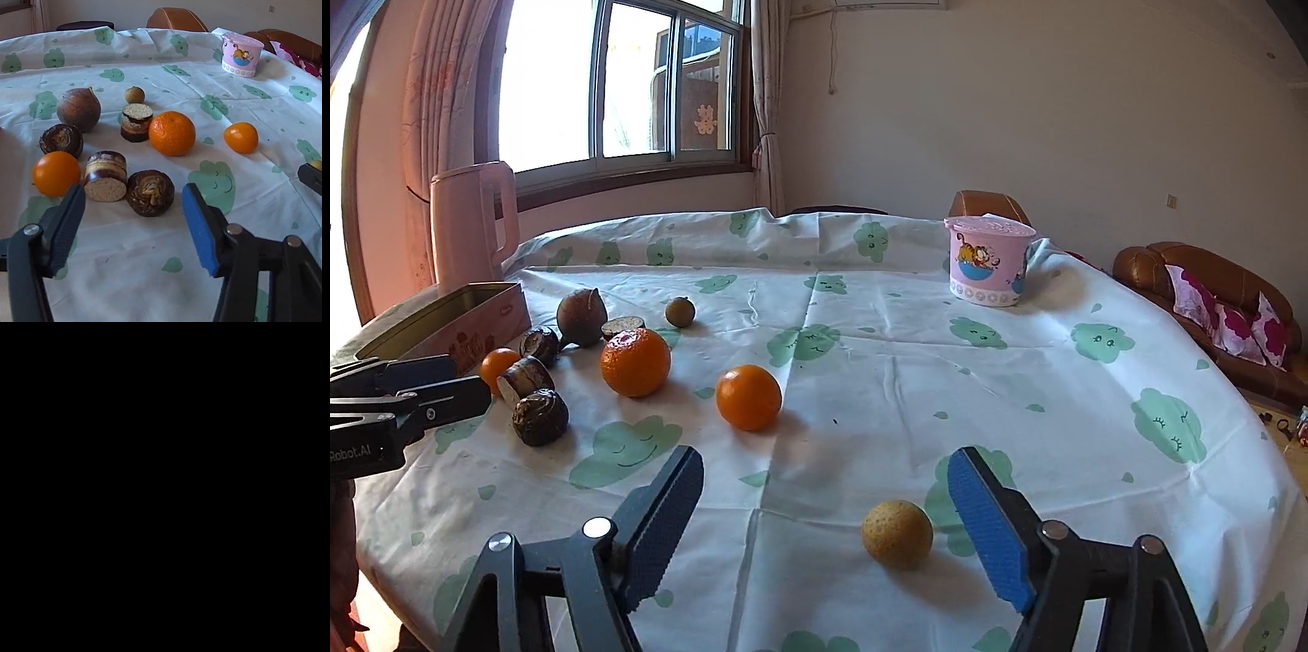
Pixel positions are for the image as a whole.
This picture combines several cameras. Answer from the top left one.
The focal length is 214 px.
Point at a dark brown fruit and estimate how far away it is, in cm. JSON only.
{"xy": [150, 196], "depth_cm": 14.4}
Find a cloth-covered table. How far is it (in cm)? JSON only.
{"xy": [104, 261], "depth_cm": 12.0}
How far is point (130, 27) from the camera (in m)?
2.331
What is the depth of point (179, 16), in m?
1.329
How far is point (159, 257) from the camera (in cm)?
12.5
